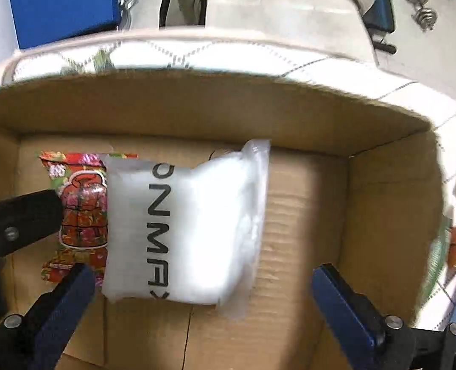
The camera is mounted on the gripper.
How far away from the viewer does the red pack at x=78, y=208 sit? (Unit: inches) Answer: 6.5 in
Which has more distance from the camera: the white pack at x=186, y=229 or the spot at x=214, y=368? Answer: the spot at x=214, y=368
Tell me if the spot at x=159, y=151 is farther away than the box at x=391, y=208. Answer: yes
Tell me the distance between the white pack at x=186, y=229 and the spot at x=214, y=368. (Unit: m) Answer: 0.152 m
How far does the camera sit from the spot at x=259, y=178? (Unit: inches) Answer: 6.4 in
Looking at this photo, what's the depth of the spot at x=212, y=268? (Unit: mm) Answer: 144 mm
